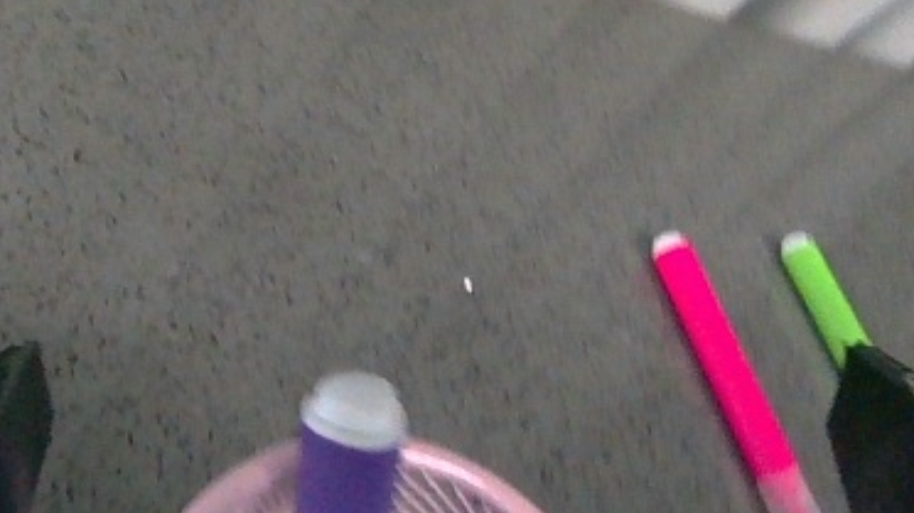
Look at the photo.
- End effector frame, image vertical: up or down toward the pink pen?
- Down.
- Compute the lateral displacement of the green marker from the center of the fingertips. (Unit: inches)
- Right 8 inches.
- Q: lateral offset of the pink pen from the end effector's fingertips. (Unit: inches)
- Right 6 inches.
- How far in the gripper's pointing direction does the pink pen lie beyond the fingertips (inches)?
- 7 inches.
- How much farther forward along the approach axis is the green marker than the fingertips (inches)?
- 10 inches.
